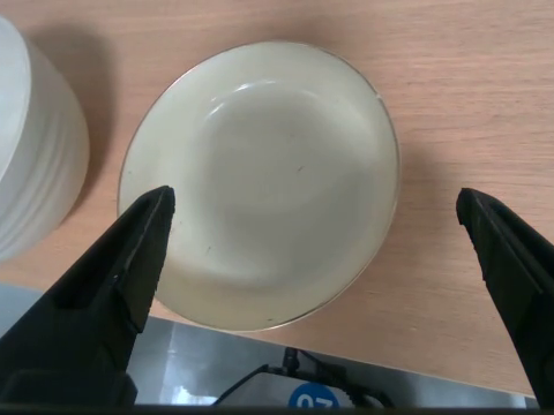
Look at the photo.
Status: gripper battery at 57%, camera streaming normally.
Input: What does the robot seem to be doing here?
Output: It seems to be getting ready to pick up the plate, or has just put it down.
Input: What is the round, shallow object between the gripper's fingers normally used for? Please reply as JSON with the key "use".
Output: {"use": "holding or serving food"}
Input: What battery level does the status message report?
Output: The gripper battery is at 57%.
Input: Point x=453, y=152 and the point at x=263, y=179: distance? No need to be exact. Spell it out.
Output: ten centimetres
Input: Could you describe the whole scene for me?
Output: A shallow, off-white round dish with a thin darker rim rests on a light wood-grain surface, with a ribbed white container partly visible at the left edge. Two black gripper fingers reach in from the lower left and the right. Below the edge of the surface there is a shiny grey area with some black cable and a blue round label.
